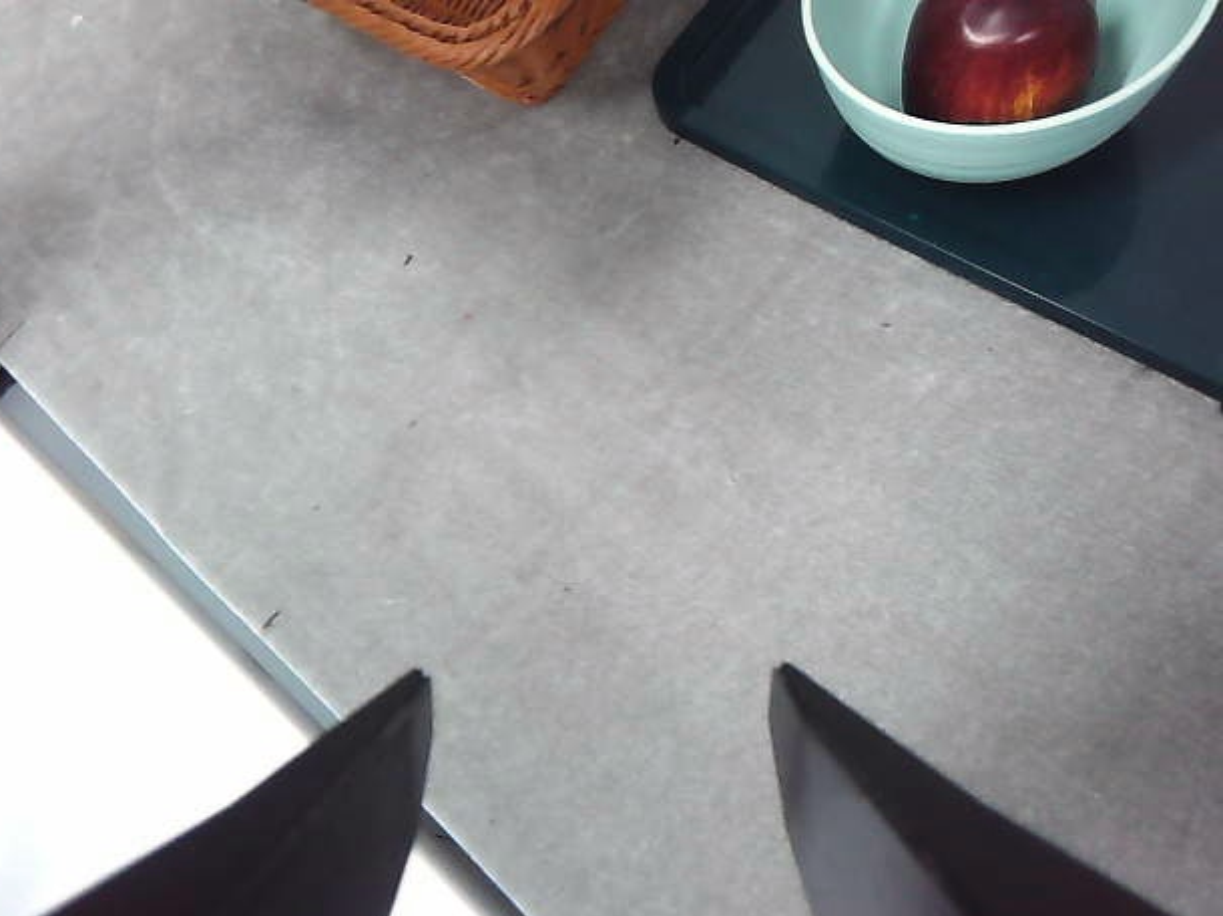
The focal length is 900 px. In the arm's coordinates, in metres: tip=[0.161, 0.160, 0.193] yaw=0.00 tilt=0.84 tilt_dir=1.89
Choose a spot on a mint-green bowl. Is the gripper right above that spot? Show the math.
Mint-green bowl: at (854, 35)
Spot straight below the gripper: (781, 801)
Gap right in the picture ≈ 0.050 m
Gap up in the picture ≈ 0.248 m
Picture right, in the arm's axes = (cos(yaw), sin(yaw)) = (cos(0.00), sin(0.00)) = (1.000, 0.000)
Picture up, in the arm's axes = (-sin(yaw), cos(yaw)) = (0.000, 1.000)
Move = gap right * picture right + gap up * picture up = 0.050 * (1.000, 0.000) + 0.248 * (0.000, 1.000) = (0.050, 0.248) m
Goal = tip + move = (0.161, 0.160) + (0.050, 0.248) = (0.211, 0.408) m
Length of the move = sqrt(0.050^2 + 0.248^2) = 0.253 m
Lined up (within 0.02 m)? 0.253 >= 0.02, so no
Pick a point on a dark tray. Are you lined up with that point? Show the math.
Dark tray: at (1105, 242)
Spot straight below the gripper: (781, 801)
Gap right in the picture ≈ 0.120 m
Gap up in the picture ≈ 0.172 m
Picture right, in the arm's axes = (cos(yaw), sin(yaw)) = (cos(0.00), sin(0.00)) = (1.000, 0.000)
Picture up, in the arm's axes = (-sin(yaw), cos(yaw)) = (0.000, 1.000)
Move = gap right * picture right + gap up * picture up = 0.120 * (1.000, 0.000) + 0.172 * (0.000, 1.000) = (0.120, 0.172) m
Goal = tip + move = (0.161, 0.160) + (0.120, 0.172) = (0.281, 0.332) m
Length of the move = sqrt(0.120^2 + 0.172^2) = 0.210 m
Lined up (within 0.02 m)? 0.210 >= 0.02, so no
